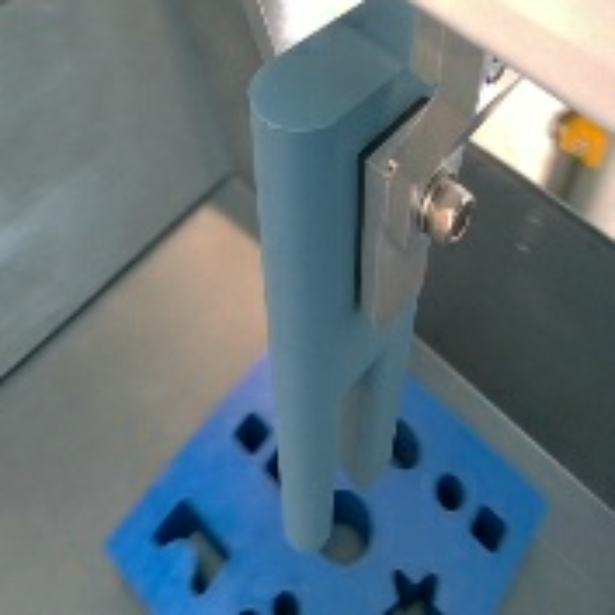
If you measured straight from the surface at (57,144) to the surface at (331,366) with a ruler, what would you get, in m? approx 0.468 m
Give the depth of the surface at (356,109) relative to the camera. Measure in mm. 111 mm from the camera.
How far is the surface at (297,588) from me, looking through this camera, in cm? 36.0 cm or so.
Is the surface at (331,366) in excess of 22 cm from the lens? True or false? False
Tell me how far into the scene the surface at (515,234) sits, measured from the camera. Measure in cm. Somewhere near 42.4 cm.
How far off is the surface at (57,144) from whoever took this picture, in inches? Approximately 20.8 in.
